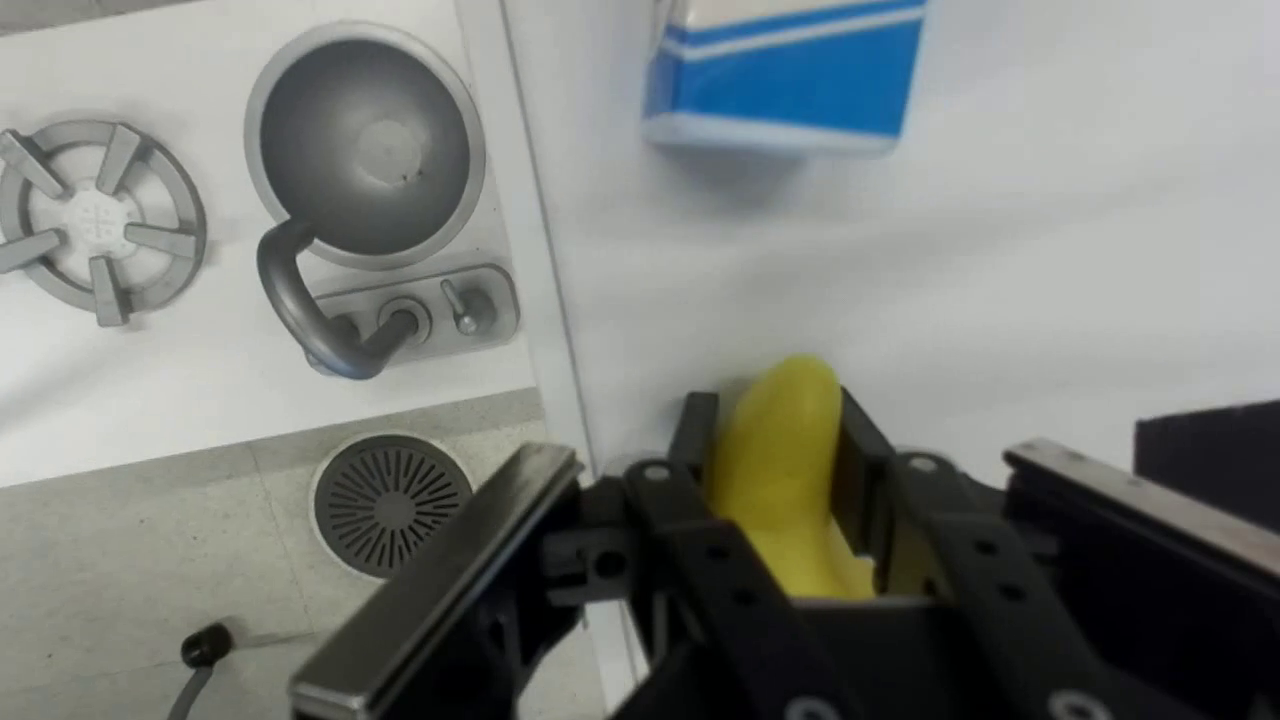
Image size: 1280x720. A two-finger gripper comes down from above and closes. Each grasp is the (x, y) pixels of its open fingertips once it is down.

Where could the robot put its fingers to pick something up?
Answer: [[277, 335], [371, 301]]

